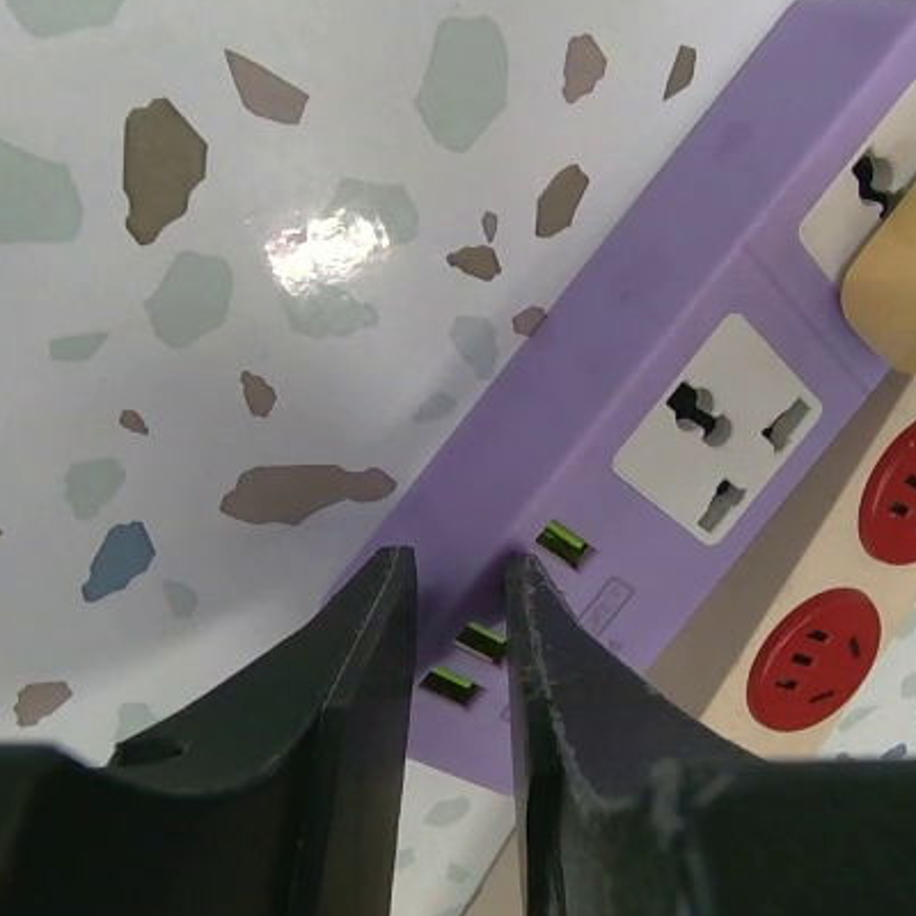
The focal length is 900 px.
How much distance separates the camera from the beige power strip near x=809, y=553? Reply in plain English. The camera is 183 mm from the beige power strip near x=809, y=553.
What's the horizontal offset of the beige power strip near x=809, y=553 from the tool tip in this view? Reply in plain English. Probably 70 mm right.
